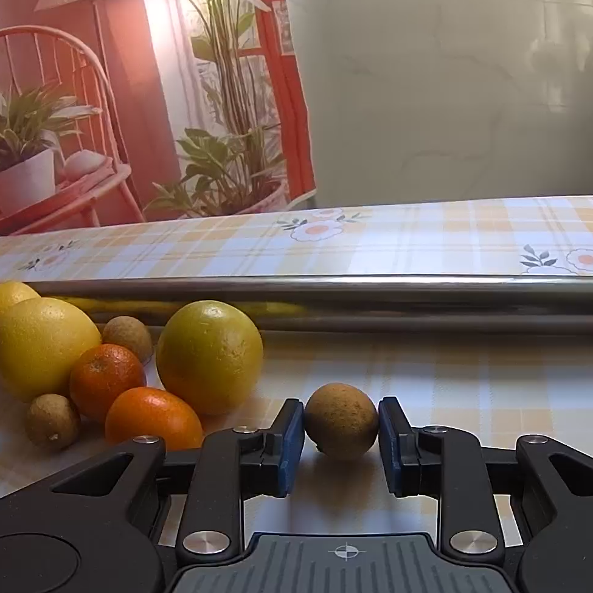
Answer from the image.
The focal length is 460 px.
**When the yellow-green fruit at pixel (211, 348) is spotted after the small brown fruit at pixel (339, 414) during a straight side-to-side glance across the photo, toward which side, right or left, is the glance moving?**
left

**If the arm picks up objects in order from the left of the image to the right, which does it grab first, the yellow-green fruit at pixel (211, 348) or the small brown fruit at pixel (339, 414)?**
the yellow-green fruit

